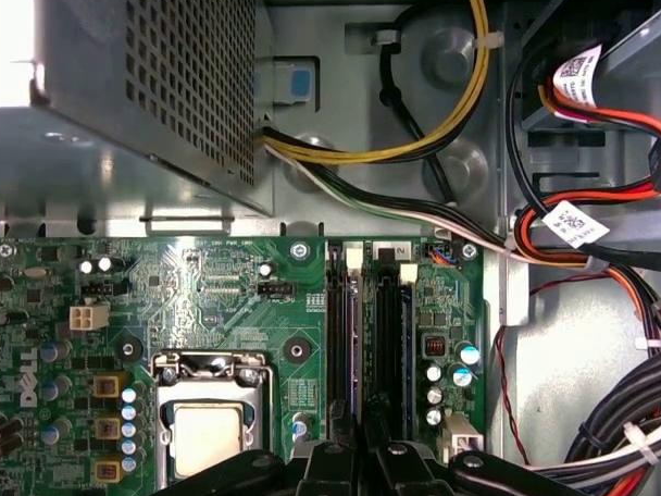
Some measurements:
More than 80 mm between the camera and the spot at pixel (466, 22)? yep
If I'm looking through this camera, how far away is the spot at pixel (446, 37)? 197 mm
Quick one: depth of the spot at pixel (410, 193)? 194 mm
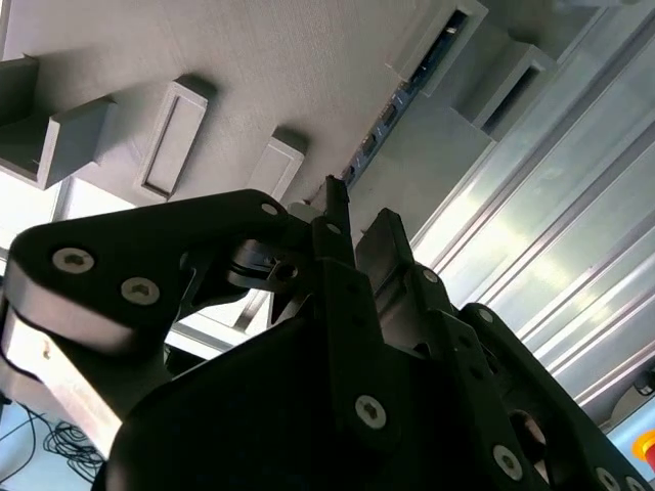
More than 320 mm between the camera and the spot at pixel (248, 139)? nope
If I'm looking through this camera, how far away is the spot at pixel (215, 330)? 265 mm
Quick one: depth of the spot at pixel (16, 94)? 174 mm
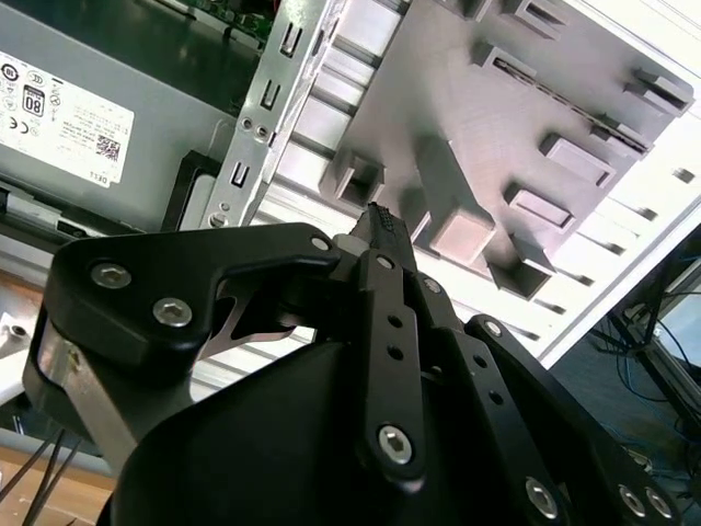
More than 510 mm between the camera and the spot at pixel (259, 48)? nope
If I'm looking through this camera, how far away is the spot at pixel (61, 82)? 185 mm
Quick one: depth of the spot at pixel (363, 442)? 64 mm
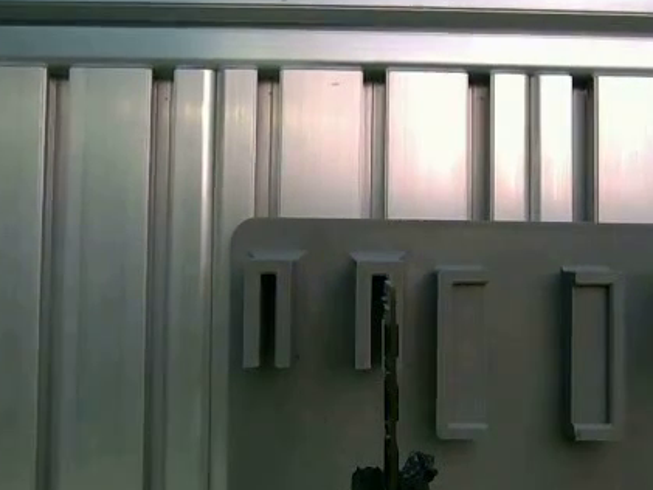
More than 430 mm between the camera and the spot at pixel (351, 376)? nope
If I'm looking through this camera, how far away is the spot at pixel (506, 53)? 226 mm
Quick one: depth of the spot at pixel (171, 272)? 227 mm
